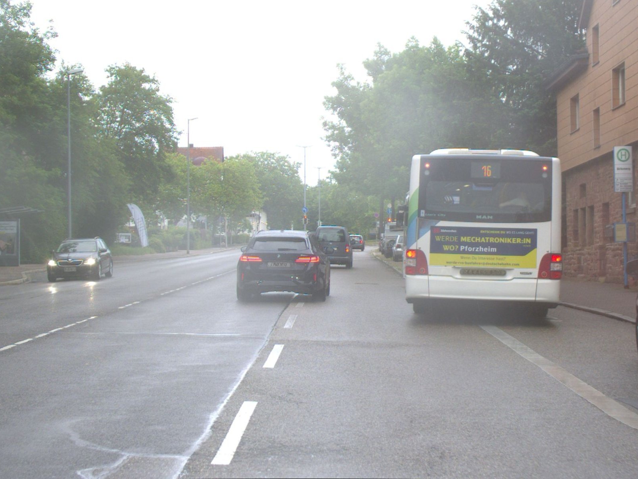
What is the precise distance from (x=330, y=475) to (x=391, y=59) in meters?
56.0

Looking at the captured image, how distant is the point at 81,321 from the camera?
21333 mm

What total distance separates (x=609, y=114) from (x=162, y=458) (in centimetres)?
3171

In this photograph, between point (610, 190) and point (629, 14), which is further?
point (610, 190)

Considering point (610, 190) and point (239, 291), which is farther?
point (610, 190)

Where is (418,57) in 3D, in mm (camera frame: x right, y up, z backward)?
(3761, 6867, -51898)

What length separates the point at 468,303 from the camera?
2229 cm

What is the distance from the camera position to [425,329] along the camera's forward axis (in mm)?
21100

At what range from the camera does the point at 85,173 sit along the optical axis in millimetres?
79084

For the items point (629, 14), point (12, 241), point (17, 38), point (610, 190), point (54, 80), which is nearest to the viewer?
point (629, 14)

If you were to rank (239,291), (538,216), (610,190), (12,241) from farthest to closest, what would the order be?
(12,241), (610,190), (239,291), (538,216)

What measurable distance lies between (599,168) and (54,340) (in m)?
26.5

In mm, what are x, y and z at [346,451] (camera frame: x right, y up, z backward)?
(194, -1468, -9561)

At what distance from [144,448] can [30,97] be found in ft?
190

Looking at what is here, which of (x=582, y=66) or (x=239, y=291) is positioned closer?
(x=239, y=291)

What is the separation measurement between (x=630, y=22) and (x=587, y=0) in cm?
1134

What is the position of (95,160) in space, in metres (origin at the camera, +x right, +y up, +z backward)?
(-12.92, 4.53, -78.63)

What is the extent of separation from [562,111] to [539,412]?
3488cm

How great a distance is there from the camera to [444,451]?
373 inches

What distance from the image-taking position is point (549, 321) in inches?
902

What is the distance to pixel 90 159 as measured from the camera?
7845 centimetres

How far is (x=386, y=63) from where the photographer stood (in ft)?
208

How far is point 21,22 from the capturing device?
59.5 meters
